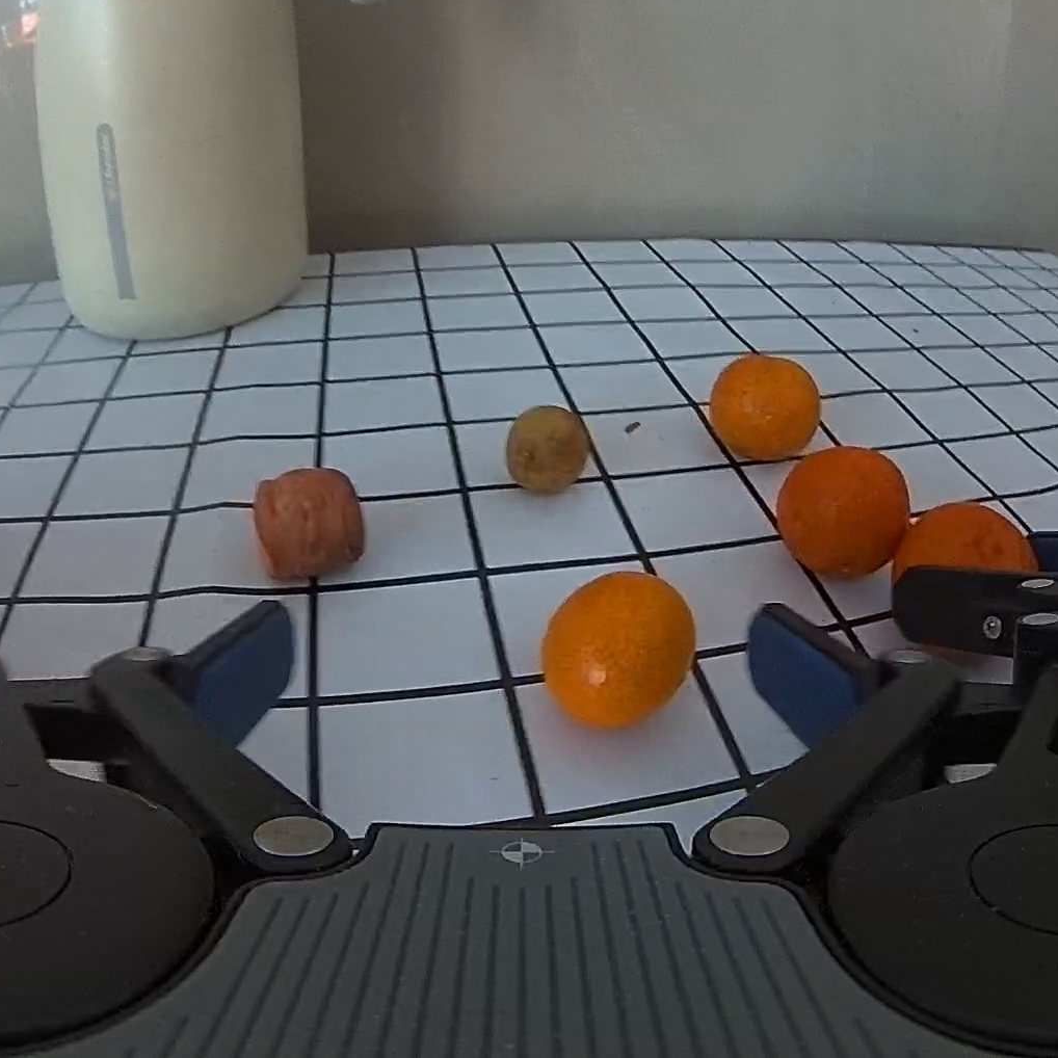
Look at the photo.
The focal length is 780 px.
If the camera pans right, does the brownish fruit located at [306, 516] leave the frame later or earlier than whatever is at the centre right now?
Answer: Earlier
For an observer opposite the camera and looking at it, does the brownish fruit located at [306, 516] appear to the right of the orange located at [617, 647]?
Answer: Yes
